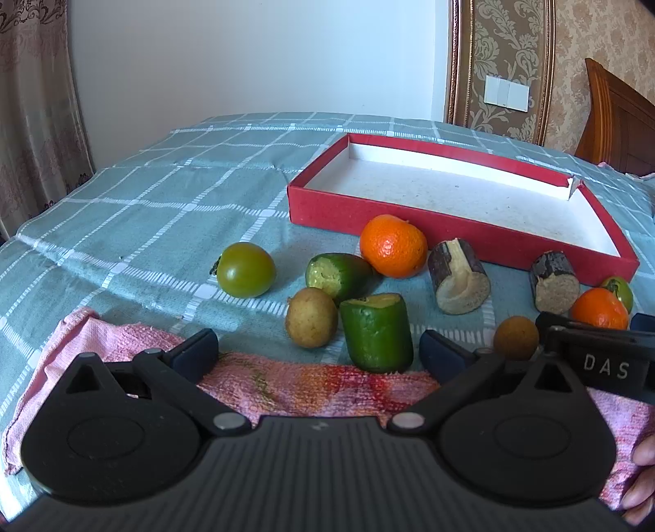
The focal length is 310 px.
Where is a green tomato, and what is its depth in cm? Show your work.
Pixel: (244, 270)
Opposite edges: (221, 254), (269, 288)
Span in the image = √((269 - 221)² + (288 - 254)²) = 59 px
Physical span ≈ 3.4 cm
Distance = focal length · physical span / span in the image = 310 · 3.4 / 59 = 17.9 cm
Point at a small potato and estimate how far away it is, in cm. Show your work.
Pixel: (312, 318)
Opposite edges: (306, 347), (317, 288)
Span in the image = √((317 - 306)² + (347 - 288)²) = 60 px
Physical span ≈ 3.0 cm
Distance = focal length · physical span / span in the image = 310 · 3.0 / 60 = 15.5 cm
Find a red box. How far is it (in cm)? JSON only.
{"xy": [517, 211], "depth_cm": 27.1}
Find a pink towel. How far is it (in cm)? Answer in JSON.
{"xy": [256, 385], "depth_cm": 11.7}
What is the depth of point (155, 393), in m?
0.07
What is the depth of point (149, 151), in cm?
48.1
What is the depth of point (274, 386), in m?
0.12
